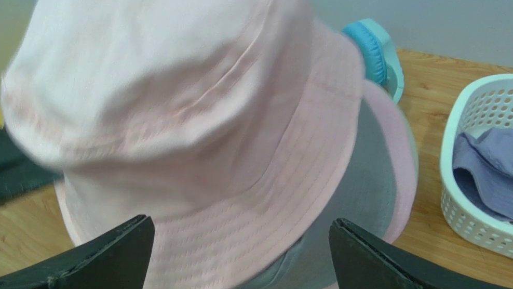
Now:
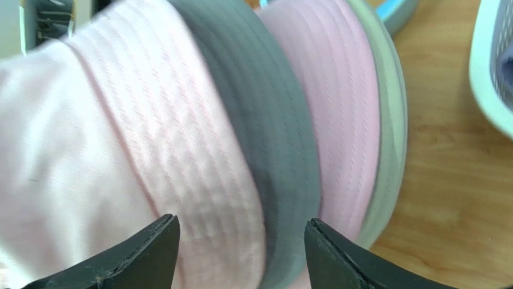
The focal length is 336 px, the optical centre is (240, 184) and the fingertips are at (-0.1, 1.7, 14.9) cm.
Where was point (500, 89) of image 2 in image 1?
[456, 183]
